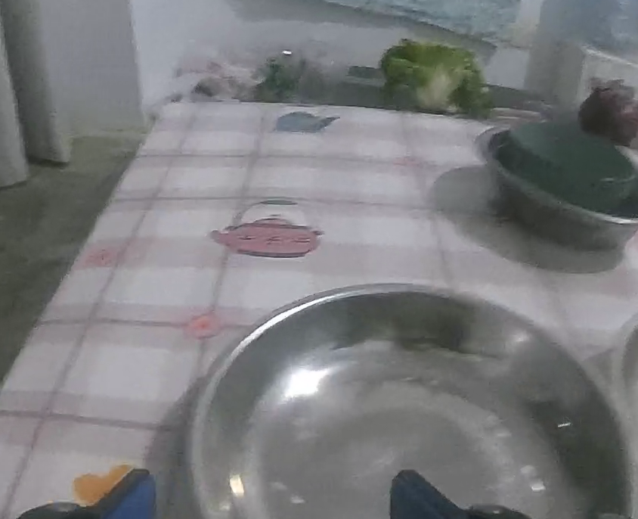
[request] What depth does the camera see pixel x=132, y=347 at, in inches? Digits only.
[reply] 11.9
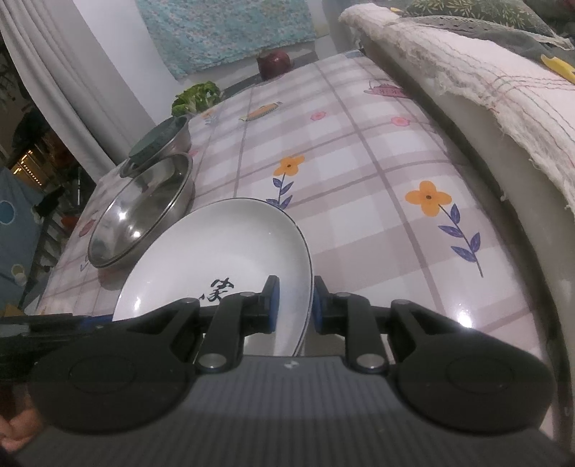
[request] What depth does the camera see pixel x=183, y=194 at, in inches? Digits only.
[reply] 11.3
